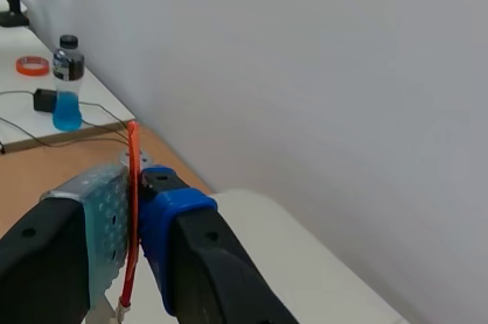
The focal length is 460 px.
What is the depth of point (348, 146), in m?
0.704
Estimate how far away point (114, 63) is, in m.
1.249
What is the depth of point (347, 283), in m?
0.567
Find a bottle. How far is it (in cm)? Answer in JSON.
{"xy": [67, 58], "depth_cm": 99.4}
